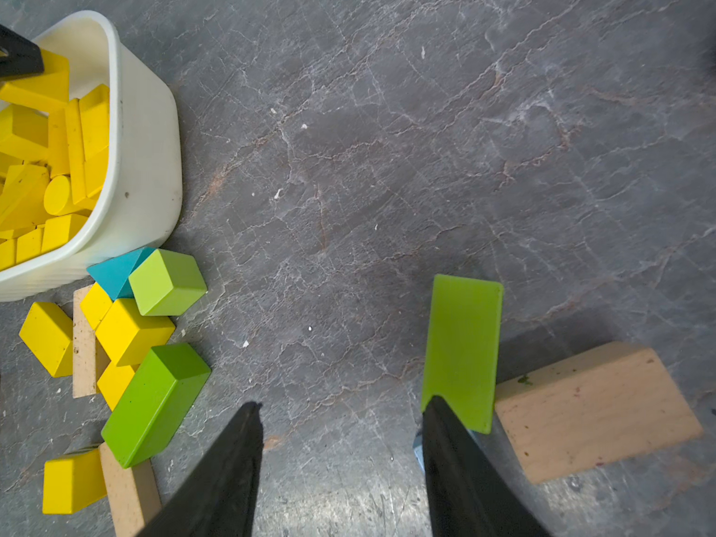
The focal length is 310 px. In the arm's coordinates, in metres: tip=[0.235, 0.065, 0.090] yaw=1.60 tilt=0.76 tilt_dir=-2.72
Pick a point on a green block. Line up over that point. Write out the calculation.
Green block: pixel (466, 304)
Spot straight below the gripper: (392, 381)
Gap right in the image: about 0.039 m
Gap up in the image: about 0.037 m
Image right, in the arm's axes = (cos(yaw), sin(yaw)) = (cos(1.60), sin(1.60)) = (-0.029, 1.000)
Image up, in the arm's axes = (-sin(yaw), cos(yaw)) = (-1.000, -0.029)
Move = gap right * image right + gap up * image up = 0.039 * (-0.029, 1.000) + 0.037 * (-1.000, -0.029) = (-0.038, 0.038) m
Target = tip + move = (0.235, 0.065) + (-0.038, 0.038) = (0.197, 0.103) m
Length of the move = sqrt((-0.038)^2 + 0.038^2) = 0.054 m
Lined up already (within 0.02 m)? 0.054 >= 0.02, so no
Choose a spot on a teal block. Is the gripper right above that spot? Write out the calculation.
Teal block: pixel (110, 272)
Spot straight below the gripper: (392, 381)
Gap right in the image: about -0.186 m
Gap up in the image: about 0.059 m
Image right, in the arm's axes = (cos(yaw), sin(yaw)) = (cos(1.60), sin(1.60)) = (-0.029, 1.000)
Image up, in the arm's axes = (-sin(yaw), cos(yaw)) = (-1.000, -0.029)
Move = gap right * image right + gap up * image up = -0.186 * (-0.029, 1.000) + 0.059 * (-1.000, -0.029) = (-0.054, -0.188) m
Target = tip + move = (0.235, 0.065) + (-0.054, -0.188) = (0.181, -0.123) m
Length of the move = sqrt((-0.054)^2 + (-0.188)^2) = 0.196 m
Lined up (within 0.02 m)? 0.196 >= 0.02, so no
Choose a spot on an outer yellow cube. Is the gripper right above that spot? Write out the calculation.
Outer yellow cube: pixel (45, 333)
Spot straight below the gripper: (392, 381)
Gap right in the image: about -0.277 m
Gap up in the image: about 0.020 m
Image right, in the arm's axes = (cos(yaw), sin(yaw)) = (cos(1.60), sin(1.60)) = (-0.029, 1.000)
Image up, in the arm's axes = (-sin(yaw), cos(yaw)) = (-1.000, -0.029)
Move = gap right * image right + gap up * image up = -0.277 * (-0.029, 1.000) + 0.020 * (-1.000, -0.029) = (-0.012, -0.278) m
Target = tip + move = (0.235, 0.065) + (-0.012, -0.278) = (0.223, -0.213) m
Length of the move = sqrt((-0.012)^2 + (-0.278)^2) = 0.278 m
Lined up (within 0.02 m)? 0.278 >= 0.02, so no
